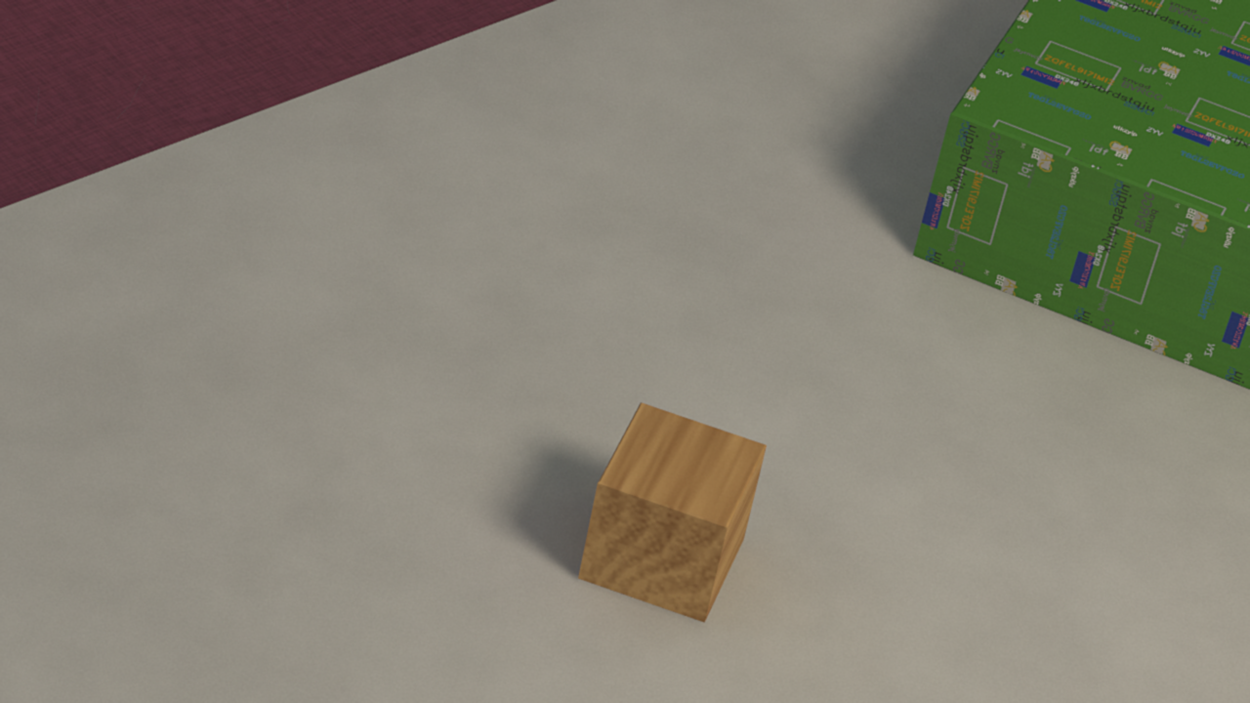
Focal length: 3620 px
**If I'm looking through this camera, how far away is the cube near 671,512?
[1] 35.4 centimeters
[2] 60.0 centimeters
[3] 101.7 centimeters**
3

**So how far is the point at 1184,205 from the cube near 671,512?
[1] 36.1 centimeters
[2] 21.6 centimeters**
2

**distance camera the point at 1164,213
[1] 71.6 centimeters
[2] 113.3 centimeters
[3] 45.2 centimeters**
2

